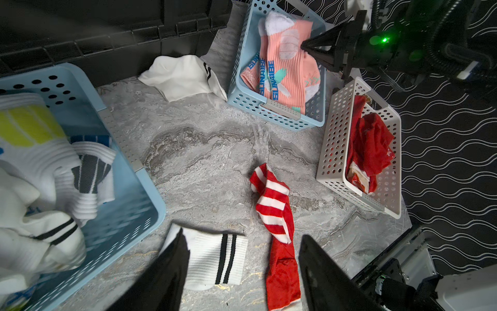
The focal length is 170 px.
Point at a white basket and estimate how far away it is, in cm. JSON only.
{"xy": [377, 203], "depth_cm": 38.7}
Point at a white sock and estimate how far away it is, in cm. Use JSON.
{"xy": [211, 271], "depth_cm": 27.4}
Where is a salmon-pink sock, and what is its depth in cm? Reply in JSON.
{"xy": [292, 67], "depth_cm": 37.2}
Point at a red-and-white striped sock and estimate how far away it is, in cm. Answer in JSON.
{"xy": [273, 210], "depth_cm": 33.0}
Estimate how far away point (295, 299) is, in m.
0.340
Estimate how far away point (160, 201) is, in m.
0.207
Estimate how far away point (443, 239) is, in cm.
54.9
